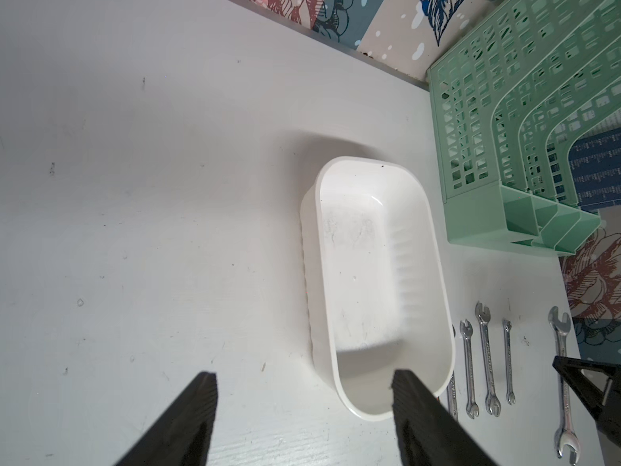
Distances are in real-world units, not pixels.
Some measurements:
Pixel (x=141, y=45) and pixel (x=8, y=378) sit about 310 mm from each other.
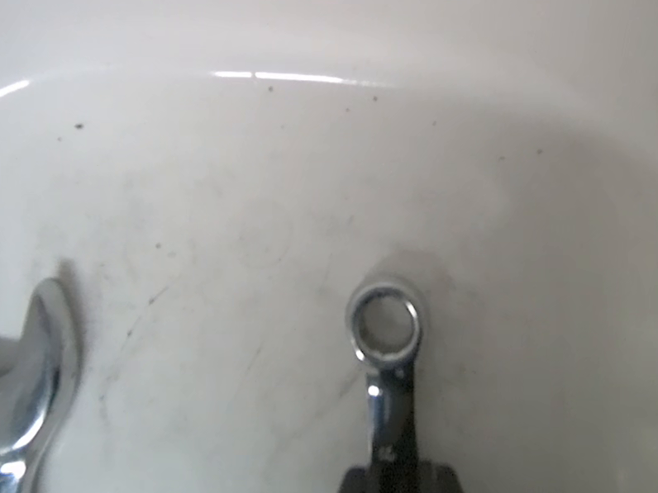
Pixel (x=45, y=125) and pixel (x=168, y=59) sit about 24 mm from each other.
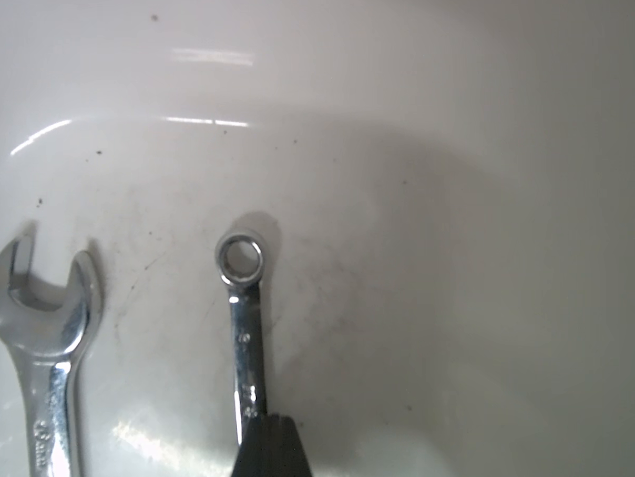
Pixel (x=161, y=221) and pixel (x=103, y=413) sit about 57 mm from each other.
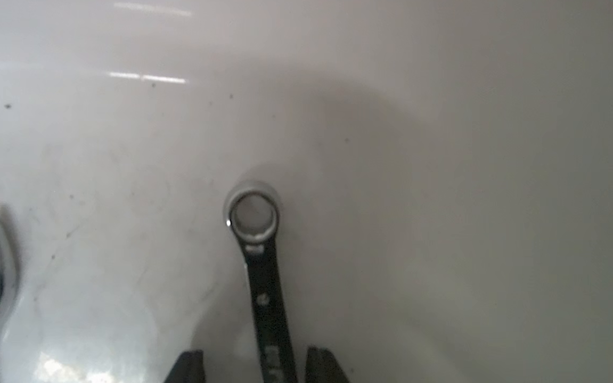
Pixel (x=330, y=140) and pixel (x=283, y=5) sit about 32 mm from each other.
